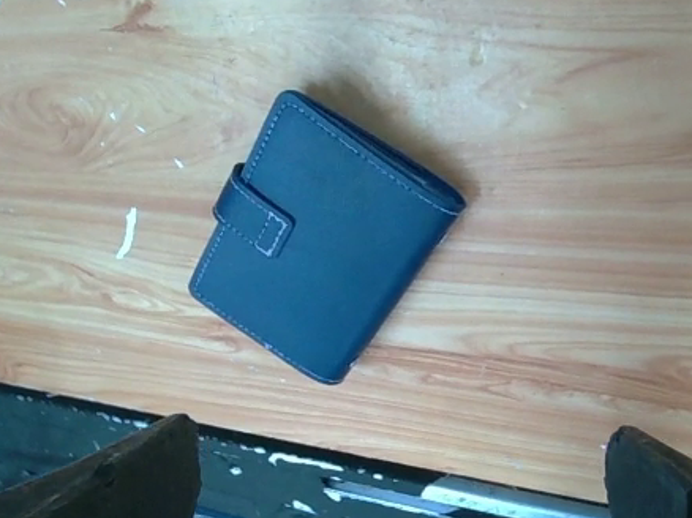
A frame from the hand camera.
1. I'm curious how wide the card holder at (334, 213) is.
roughly 7.7 cm
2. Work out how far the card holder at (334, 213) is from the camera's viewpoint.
25.0 cm from the camera.
